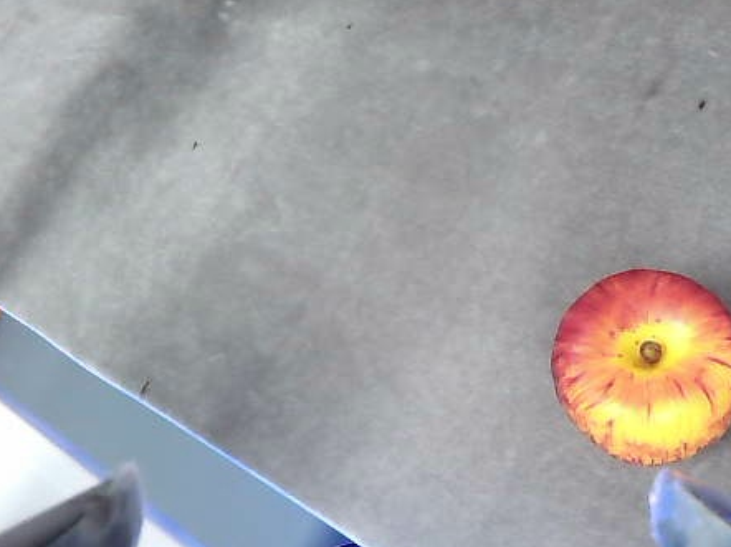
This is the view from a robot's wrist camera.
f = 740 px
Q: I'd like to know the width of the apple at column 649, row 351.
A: 2.6 inches
